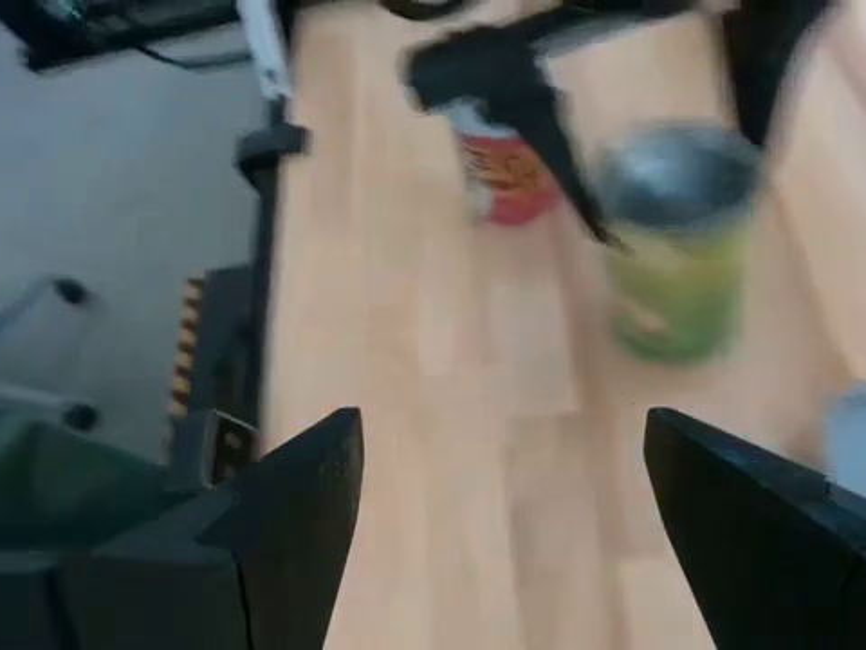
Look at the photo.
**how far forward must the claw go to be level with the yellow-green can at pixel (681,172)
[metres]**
0.156

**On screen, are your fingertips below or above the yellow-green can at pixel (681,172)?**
below

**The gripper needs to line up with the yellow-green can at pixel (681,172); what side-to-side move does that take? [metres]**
right: 0.082

